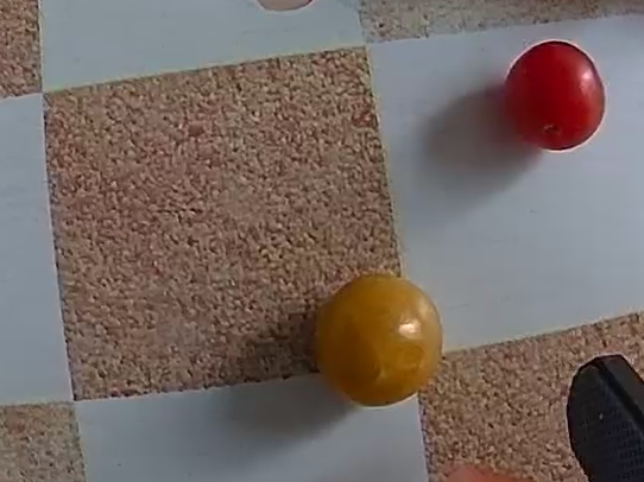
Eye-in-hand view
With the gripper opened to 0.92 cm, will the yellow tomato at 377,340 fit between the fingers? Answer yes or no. no
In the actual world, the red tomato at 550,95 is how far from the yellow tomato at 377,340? 5.3 cm
